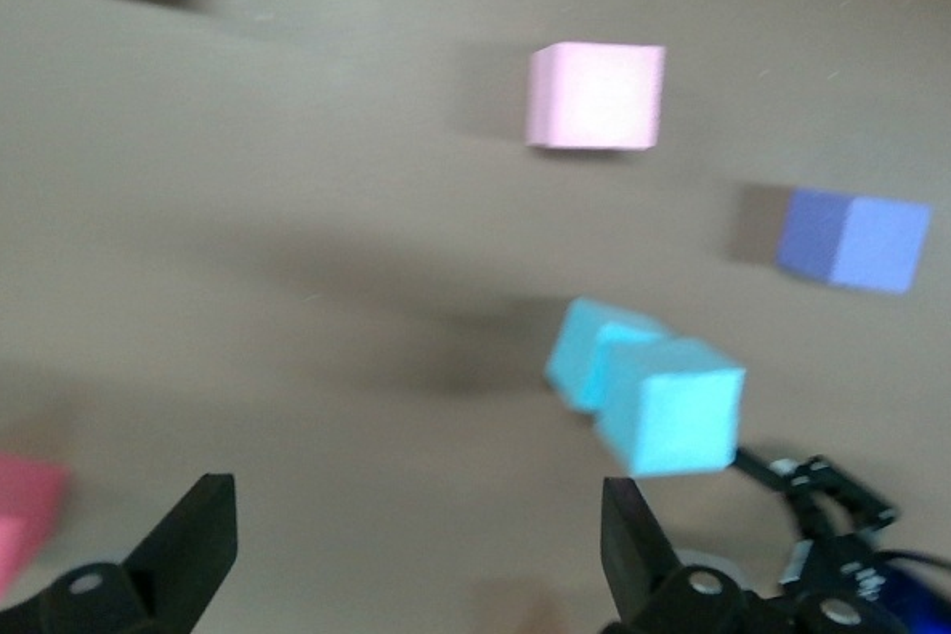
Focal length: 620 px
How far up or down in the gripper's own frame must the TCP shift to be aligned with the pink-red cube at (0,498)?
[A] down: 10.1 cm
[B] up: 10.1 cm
[A]
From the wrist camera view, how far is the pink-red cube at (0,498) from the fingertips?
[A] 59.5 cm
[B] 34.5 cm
[B]
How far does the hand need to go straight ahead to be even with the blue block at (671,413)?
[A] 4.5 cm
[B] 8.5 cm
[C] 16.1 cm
[C]
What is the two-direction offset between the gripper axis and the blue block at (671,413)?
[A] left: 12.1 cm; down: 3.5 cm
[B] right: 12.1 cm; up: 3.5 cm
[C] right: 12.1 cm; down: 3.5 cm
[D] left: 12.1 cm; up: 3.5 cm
[C]
